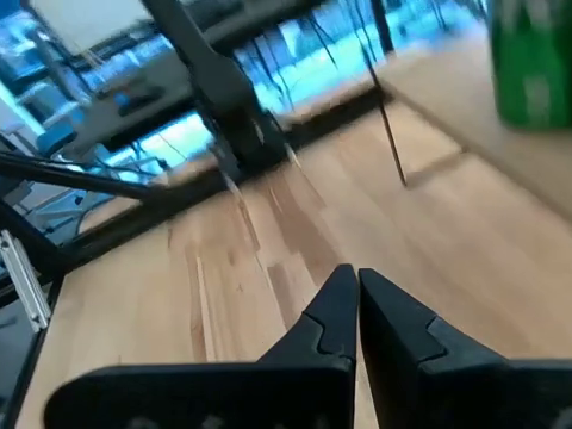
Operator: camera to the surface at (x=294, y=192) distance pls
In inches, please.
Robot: Roughly 22.2 in from the viewpoint.
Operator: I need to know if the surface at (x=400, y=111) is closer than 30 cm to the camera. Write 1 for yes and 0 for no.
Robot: 0
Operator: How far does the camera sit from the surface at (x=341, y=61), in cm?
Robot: Maybe 315.8 cm.
